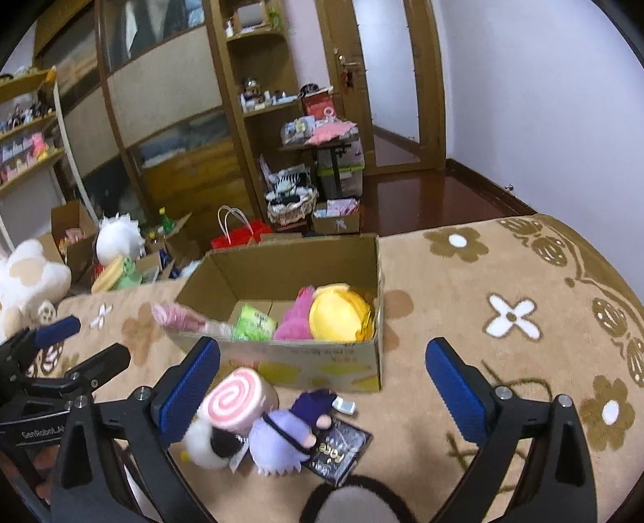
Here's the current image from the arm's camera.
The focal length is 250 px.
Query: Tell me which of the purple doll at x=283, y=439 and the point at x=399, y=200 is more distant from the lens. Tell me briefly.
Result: The point at x=399, y=200 is farther.
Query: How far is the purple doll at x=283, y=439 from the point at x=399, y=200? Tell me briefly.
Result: The distance is about 163.2 cm.
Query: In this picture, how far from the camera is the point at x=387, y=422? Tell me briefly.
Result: About 21.9 cm.
